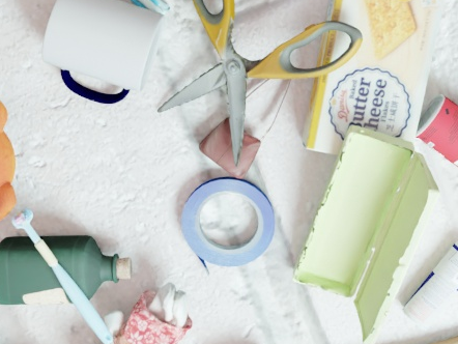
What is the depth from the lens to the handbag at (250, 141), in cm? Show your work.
Opposite edges: (282, 81), (230, 176)
Actual size across the line of sight: about 10.8 cm
Size in pixels = sqrt((282 - 230)^2 + (176 - 81)^2) = 108 px
Focal length: about 950 px
Distance = focal length * actual size / size in pixels = 950 * 10.8 / 108 = 95.0 cm
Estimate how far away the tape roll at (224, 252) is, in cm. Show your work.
Opposite edges: (179, 221), (275, 221)
Actual size across the line of sight: about 9.6 cm
Size in pixels = 275 - 179 = 96 px
Distance = focal length * actual size / size in pixels = 950 * 9.6 / 96 = 95.0 cm
